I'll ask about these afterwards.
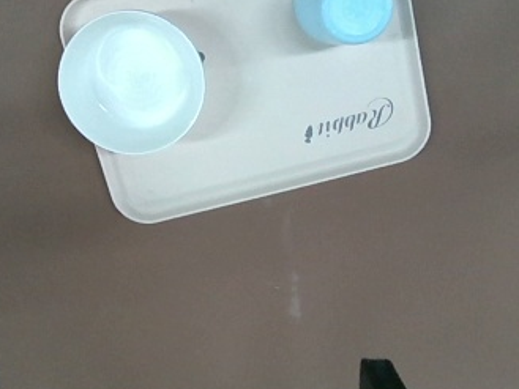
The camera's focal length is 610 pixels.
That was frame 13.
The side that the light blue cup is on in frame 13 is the right.
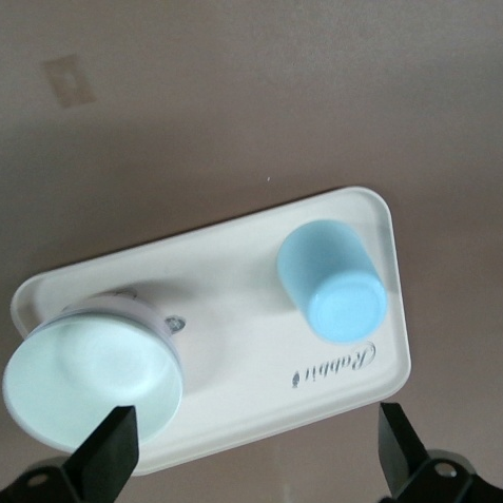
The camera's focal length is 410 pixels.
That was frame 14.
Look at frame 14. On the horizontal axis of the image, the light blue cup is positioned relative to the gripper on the right.
